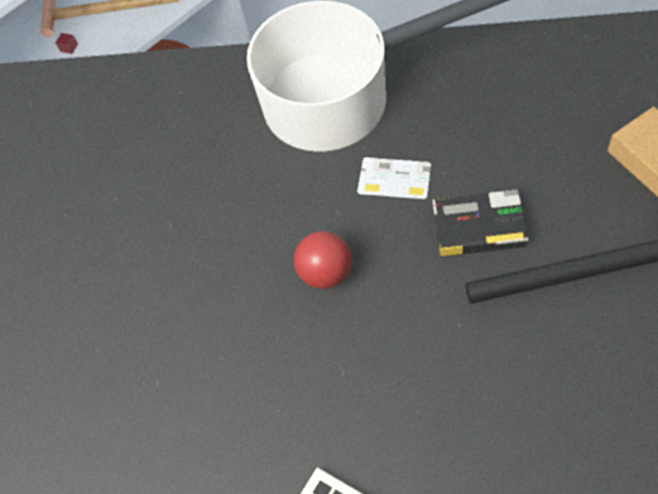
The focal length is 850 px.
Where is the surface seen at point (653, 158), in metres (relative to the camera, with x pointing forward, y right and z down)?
(0.997, 0.388, -0.106)

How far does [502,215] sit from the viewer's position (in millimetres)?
998

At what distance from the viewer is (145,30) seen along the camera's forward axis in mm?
1943

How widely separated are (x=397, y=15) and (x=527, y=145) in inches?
52.28

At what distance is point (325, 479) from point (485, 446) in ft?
0.566

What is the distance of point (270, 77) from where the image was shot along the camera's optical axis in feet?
3.788

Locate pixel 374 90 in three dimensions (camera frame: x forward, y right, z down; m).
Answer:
(1.052, 0.057, -0.194)

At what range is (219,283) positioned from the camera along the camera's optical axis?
1.020 meters

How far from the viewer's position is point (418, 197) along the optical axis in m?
1.047

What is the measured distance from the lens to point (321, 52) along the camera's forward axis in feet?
3.853

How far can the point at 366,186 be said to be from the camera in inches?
41.89

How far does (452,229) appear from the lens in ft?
3.270

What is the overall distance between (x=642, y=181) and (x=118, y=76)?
2.354 feet

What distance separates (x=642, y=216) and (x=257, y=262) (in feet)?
1.530
